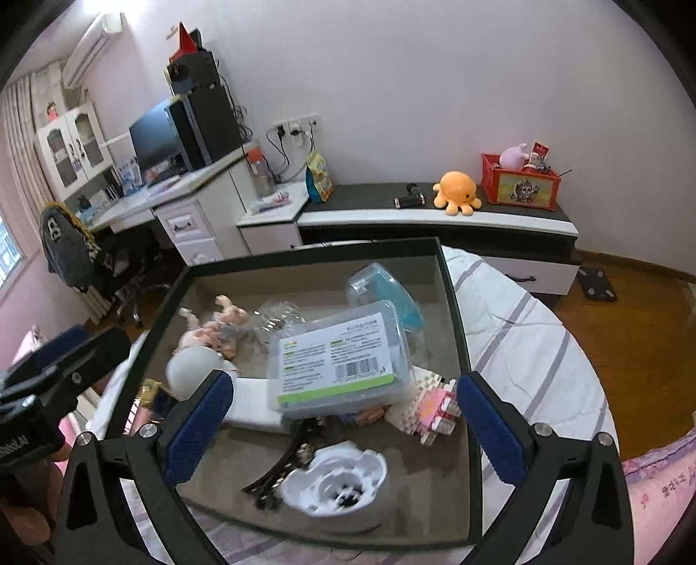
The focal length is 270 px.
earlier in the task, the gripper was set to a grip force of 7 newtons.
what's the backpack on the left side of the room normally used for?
it's for carrying your things around on your back.
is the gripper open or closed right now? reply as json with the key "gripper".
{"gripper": "open"}
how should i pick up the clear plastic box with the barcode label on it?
hold it by the sides, don't squeeze hard
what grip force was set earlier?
7 newtons
How far is pixel x=201, y=208 from the barcode label near x=339, y=361 (cm)? Format: JSON
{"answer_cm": 103.1}
